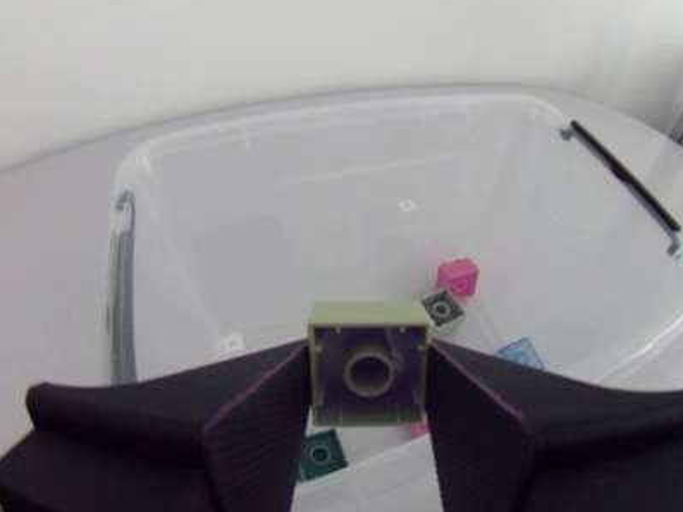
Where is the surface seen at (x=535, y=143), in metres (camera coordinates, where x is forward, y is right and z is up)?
(0.250, 0.140, 0.082)

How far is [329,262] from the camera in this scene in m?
0.288

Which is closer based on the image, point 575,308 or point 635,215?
point 635,215

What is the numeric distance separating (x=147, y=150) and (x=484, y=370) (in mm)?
189

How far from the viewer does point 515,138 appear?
0.259m

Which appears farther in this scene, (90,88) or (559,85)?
(559,85)

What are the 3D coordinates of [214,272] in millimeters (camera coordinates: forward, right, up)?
(253, -86, -11)

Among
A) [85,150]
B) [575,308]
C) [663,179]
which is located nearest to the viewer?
[575,308]

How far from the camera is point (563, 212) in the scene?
24.3 centimetres

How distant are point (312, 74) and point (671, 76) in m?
1.111

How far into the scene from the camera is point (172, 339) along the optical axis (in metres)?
0.189

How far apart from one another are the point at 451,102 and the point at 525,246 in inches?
5.19

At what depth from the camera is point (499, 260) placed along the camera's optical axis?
317 millimetres

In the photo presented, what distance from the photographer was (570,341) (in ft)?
0.835

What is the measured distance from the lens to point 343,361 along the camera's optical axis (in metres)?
0.101

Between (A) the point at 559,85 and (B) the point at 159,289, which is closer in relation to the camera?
(B) the point at 159,289

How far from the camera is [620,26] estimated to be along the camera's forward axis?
60.4 cm

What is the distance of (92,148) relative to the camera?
18.88 inches

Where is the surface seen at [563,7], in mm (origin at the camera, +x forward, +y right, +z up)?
(547, 419, 478)

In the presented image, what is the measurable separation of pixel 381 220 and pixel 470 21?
1.604ft

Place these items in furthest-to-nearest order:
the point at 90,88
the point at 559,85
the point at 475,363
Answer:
the point at 559,85
the point at 90,88
the point at 475,363

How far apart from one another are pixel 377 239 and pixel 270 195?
95mm

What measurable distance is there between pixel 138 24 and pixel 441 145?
1.424 feet
